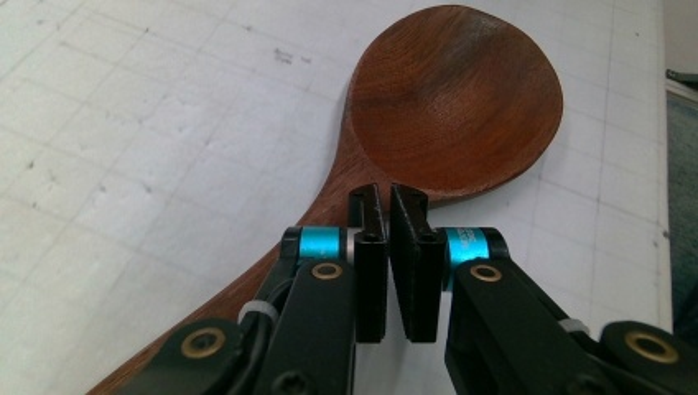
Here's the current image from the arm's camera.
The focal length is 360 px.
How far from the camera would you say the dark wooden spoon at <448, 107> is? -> Estimated at 0.133 meters.
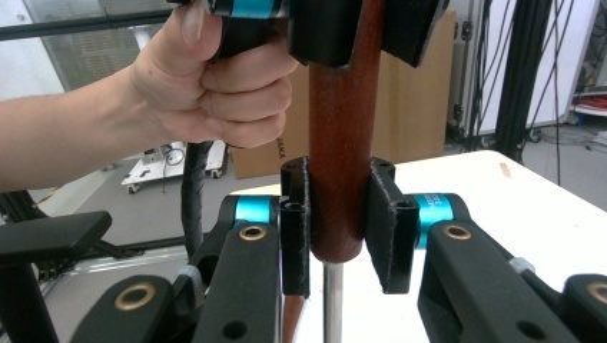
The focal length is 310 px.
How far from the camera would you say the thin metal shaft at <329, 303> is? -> Estimated at 0.130 meters.
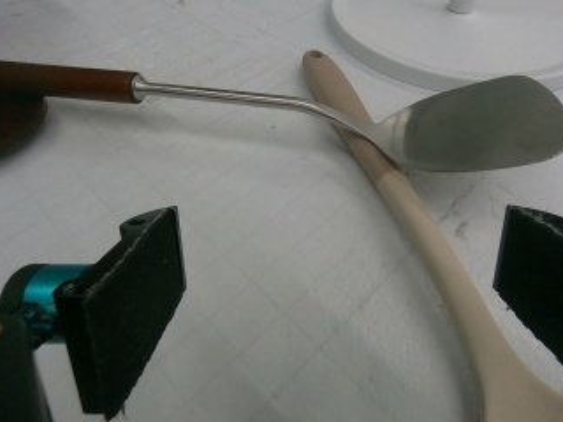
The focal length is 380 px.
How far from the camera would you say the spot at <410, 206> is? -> Estimated at 0.166 meters.
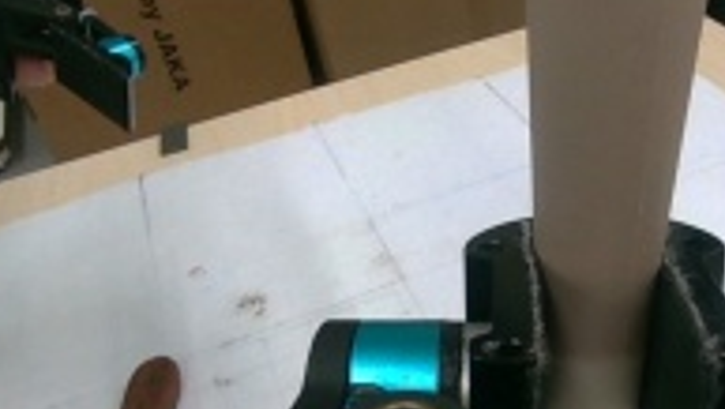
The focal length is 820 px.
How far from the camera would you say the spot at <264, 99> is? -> Estimated at 2.080 meters.
